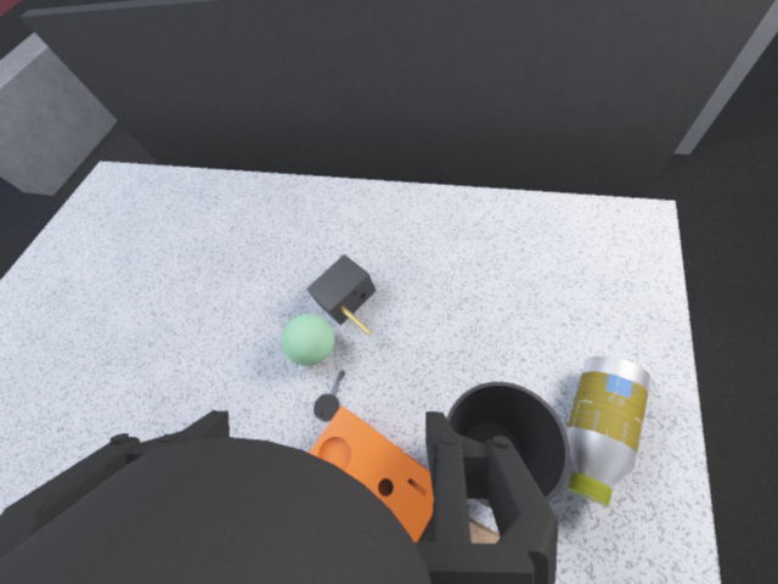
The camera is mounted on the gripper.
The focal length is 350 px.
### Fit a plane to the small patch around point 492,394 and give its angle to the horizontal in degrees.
83

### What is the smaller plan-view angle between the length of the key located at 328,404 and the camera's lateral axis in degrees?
76

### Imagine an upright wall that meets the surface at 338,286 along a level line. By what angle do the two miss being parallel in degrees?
90

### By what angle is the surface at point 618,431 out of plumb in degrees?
83

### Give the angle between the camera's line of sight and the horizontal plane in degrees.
60

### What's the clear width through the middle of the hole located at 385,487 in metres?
0.013

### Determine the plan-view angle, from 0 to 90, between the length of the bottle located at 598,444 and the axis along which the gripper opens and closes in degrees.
64

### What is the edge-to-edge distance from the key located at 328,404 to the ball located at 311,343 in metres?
0.021

